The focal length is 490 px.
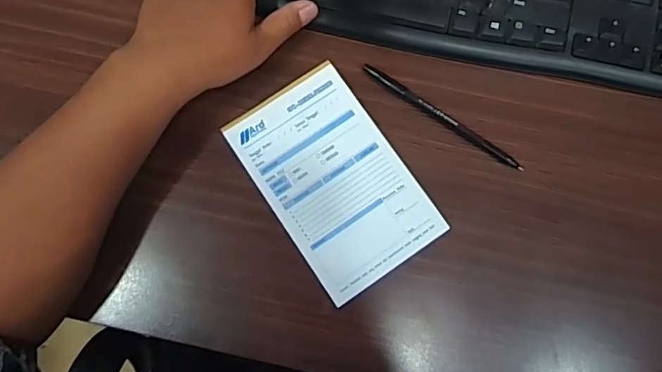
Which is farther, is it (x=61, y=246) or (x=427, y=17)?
(x=427, y=17)

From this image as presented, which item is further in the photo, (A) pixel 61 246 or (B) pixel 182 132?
(B) pixel 182 132

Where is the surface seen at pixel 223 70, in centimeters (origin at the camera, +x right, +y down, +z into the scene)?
(-8.1, -8.7, 36.9)

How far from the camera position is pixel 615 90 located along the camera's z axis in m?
0.391

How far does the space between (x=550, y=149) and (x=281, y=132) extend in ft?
0.710

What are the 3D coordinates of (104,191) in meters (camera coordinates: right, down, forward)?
(-0.157, 0.004, 0.340)

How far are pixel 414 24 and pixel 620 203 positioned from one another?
21.9 cm

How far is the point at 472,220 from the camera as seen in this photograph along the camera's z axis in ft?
1.289

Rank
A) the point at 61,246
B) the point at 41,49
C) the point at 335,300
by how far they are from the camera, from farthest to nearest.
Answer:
the point at 41,49 → the point at 335,300 → the point at 61,246

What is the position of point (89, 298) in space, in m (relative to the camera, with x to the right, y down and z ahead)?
(-0.185, 0.086, 0.375)

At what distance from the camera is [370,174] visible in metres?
0.388

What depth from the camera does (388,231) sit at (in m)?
0.381

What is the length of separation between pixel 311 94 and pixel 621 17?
261 mm

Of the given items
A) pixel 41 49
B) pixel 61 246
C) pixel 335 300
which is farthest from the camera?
pixel 41 49

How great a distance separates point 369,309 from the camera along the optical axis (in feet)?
1.251

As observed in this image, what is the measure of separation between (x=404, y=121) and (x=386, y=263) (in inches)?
4.56

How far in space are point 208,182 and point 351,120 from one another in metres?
0.127

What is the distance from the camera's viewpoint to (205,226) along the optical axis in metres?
0.396

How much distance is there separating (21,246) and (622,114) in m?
0.450

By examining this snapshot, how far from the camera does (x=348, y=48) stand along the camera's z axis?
0.409 m

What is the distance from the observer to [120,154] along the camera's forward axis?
337mm

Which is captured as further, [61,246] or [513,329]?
[513,329]

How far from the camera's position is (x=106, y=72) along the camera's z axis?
0.339m
